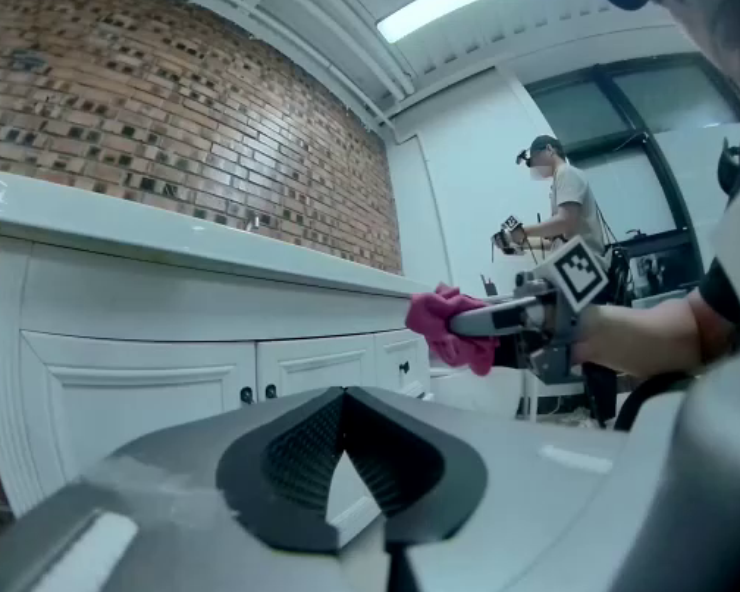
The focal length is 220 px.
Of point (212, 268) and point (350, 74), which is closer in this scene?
point (212, 268)

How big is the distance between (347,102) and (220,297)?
220.8 cm

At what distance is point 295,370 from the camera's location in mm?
337

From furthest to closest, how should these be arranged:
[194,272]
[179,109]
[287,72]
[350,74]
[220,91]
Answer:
[350,74], [287,72], [220,91], [179,109], [194,272]

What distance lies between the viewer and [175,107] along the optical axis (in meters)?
0.470

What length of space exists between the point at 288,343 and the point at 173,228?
0.748ft

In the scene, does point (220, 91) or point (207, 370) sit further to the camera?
point (220, 91)

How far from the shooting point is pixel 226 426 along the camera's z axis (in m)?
0.064

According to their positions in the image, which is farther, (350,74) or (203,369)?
(350,74)

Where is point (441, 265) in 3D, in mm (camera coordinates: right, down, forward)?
(551, -230, 1687)

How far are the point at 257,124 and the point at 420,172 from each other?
4.787 ft

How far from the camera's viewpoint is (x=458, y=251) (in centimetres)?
163.1

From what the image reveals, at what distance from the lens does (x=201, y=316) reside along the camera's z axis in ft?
0.740

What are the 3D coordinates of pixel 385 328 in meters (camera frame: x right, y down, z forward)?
(0.040, 0.083, 0.574)

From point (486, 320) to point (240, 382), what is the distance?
31.1cm

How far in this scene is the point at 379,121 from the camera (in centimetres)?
195.5

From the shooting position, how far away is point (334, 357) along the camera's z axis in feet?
1.345

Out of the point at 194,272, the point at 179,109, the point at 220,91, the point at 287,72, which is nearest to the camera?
the point at 194,272

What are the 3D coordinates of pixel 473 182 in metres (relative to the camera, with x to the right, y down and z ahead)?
(0.853, -0.880, 1.593)

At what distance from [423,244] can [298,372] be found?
1.624 metres

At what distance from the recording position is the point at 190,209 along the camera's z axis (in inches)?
22.07

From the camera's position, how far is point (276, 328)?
12.46 inches

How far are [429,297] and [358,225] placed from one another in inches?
49.60
